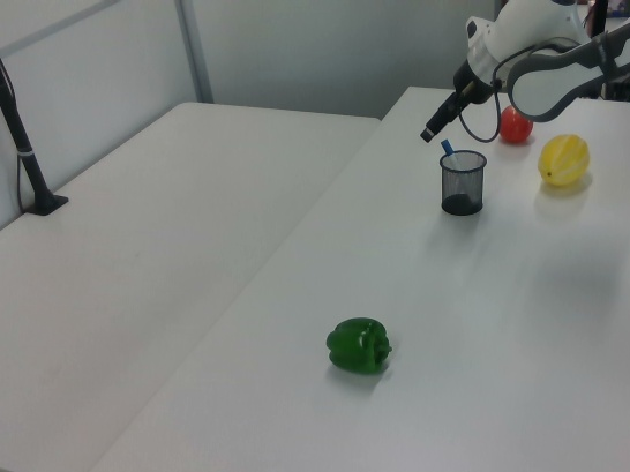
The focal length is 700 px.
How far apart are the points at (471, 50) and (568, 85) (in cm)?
22.5
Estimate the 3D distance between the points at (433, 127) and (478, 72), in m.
0.129
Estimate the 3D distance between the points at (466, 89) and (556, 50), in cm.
19.0
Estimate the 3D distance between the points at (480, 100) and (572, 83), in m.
0.234
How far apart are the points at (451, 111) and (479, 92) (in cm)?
5.5
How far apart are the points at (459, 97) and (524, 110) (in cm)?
18.7
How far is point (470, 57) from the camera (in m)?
1.169
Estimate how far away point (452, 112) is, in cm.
121.0
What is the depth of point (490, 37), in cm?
112.5
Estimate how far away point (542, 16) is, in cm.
105.1
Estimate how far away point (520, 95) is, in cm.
104.4
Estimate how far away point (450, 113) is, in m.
1.210
